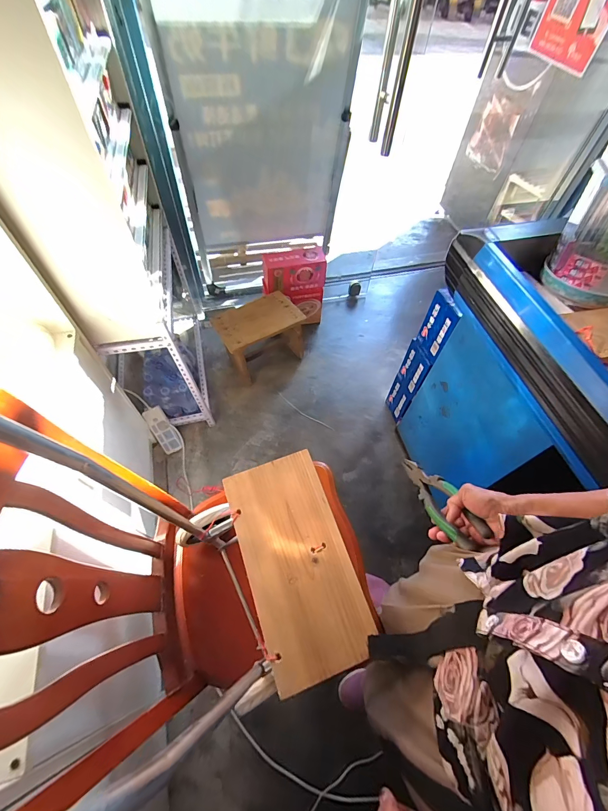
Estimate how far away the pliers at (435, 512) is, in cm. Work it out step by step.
Edges: (403, 460), (477, 549)
Physical size across the view ≈ 18.6 cm
Size in pixels = √((477 - 403)² + (549 - 460)²) = 116 px
Focal length ≈ 340 px
Distance = focal length × physical size / size in pixels = 340 × 18.6 / 116 = 54.5 cm
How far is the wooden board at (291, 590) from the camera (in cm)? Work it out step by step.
Edges: (261, 465), (335, 676)
Physical size across the view ≈ 38.7 cm
Size in pixels = √((335 - 261)² + (676 - 465)²) = 224 px
Distance = focal length × physical size / size in pixels = 340 × 38.7 / 224 = 58.7 cm
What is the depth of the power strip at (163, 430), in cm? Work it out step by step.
Edges: (147, 408), (179, 452)
Physical size across the view ≈ 21.2 cm
Size in pixels = √((179 - 147)² + (452 - 408)²) = 54 px
Distance = focal length × physical size / size in pixels = 340 × 21.2 / 54 = 133.5 cm
